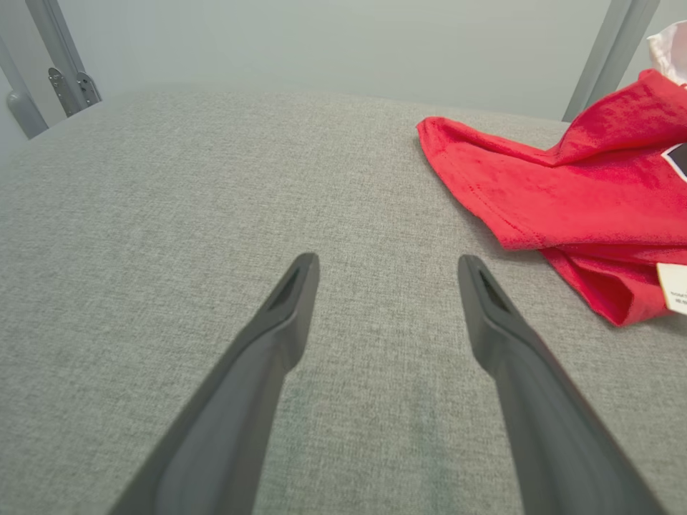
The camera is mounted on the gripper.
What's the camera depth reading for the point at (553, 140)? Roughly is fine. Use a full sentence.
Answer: The camera depth at the point at (553, 140) is 293 mm.
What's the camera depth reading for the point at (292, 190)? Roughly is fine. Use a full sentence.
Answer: The camera depth at the point at (292, 190) is 231 mm.
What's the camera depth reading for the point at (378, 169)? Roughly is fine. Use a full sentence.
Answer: The camera depth at the point at (378, 169) is 249 mm.
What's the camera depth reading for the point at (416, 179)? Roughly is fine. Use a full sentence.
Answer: The camera depth at the point at (416, 179) is 240 mm.
